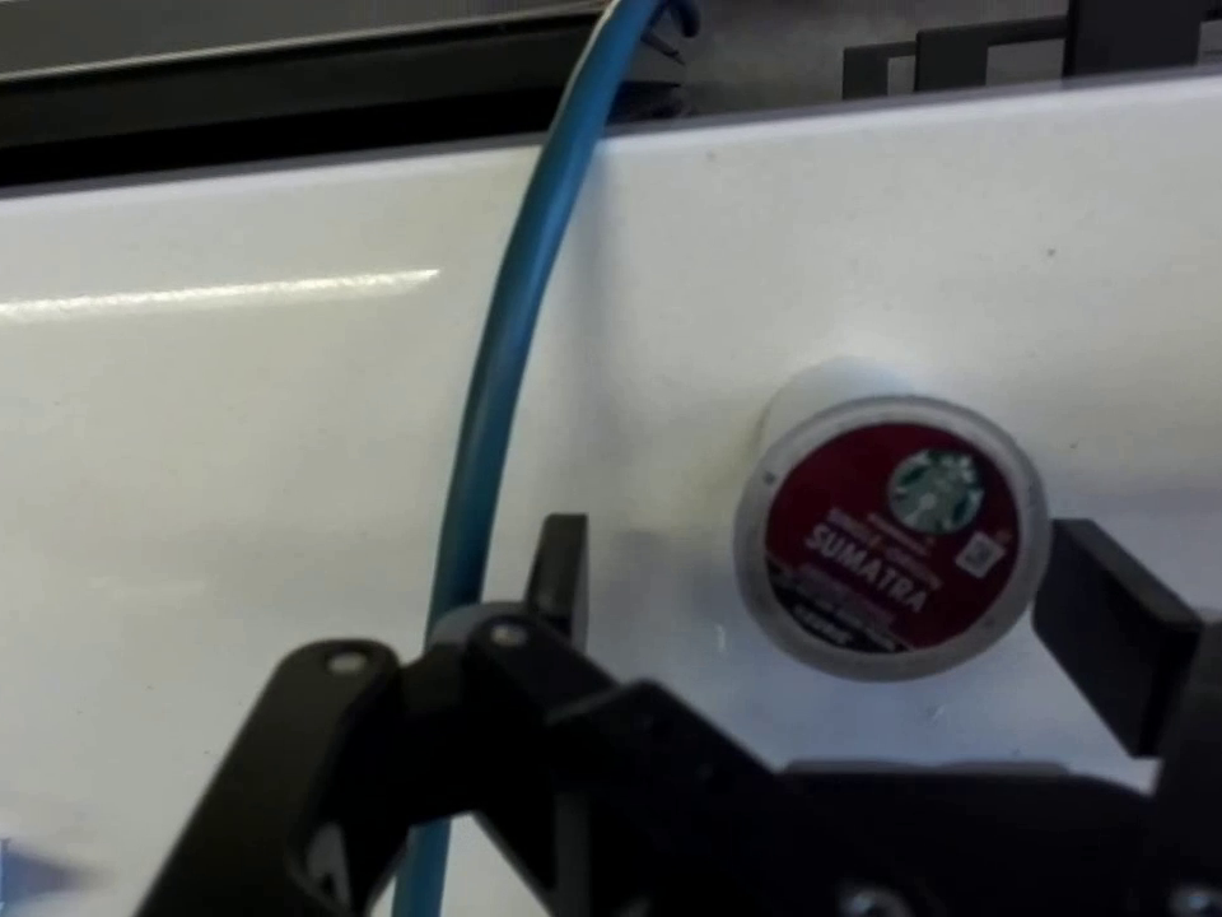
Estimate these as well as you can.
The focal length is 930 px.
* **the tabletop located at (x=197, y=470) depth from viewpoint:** 0.20 m.
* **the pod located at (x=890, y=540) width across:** 0.05 m.
